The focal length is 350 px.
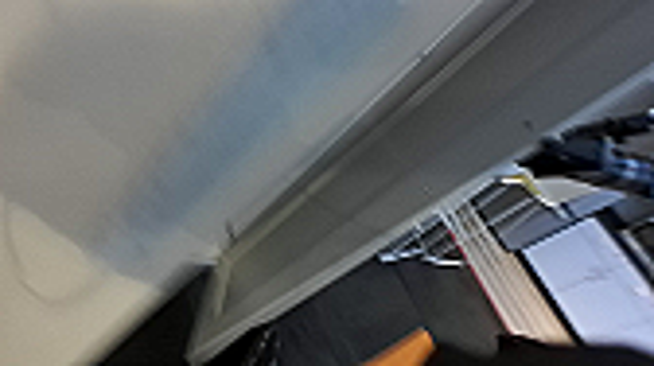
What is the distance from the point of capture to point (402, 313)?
183.6 centimetres

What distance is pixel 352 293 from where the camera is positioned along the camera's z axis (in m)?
1.676

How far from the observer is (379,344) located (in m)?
1.587

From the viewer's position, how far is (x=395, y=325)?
68.38 inches

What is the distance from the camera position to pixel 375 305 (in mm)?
1732

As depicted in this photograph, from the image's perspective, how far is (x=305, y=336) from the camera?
4.482 ft
